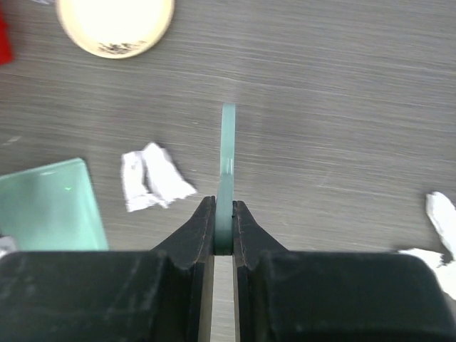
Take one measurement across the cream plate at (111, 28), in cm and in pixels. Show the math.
True size: about 13.4 cm
Edges: (64, 29), (167, 29)
Size in pixels = 167 - 64 = 103 px
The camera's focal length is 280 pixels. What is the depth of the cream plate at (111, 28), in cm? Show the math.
Depth = focal length * true size / size in pixels = 280 * 13.4 / 103 = 36.4 cm
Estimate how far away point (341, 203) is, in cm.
37.6
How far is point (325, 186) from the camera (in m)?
0.376
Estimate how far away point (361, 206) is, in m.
0.376
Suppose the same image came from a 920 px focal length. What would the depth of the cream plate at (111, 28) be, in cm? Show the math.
Depth = focal length * true size / size in pixels = 920 * 13.4 / 103 = 119.7 cm
